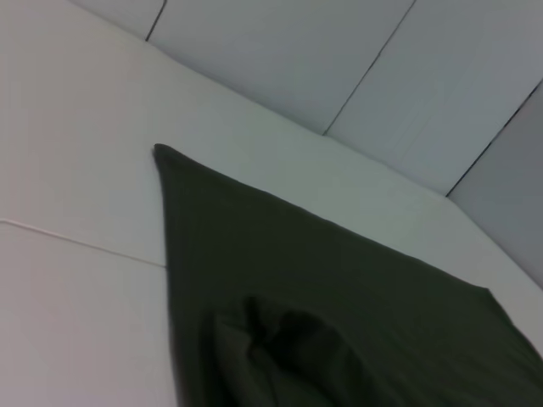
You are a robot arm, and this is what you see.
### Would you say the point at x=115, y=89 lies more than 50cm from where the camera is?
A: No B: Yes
B

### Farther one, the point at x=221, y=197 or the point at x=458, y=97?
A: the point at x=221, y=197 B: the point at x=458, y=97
B

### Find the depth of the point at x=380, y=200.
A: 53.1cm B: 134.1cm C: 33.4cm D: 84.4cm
D

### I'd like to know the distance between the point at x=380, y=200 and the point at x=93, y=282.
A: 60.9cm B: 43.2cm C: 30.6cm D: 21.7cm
A

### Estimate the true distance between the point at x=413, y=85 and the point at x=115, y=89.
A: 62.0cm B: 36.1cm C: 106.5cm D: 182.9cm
A

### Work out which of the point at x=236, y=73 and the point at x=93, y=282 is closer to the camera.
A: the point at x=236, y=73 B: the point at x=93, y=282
B

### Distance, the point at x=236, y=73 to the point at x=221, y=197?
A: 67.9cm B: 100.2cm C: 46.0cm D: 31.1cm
C

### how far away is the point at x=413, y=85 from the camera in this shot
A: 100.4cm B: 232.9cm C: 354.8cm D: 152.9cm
A

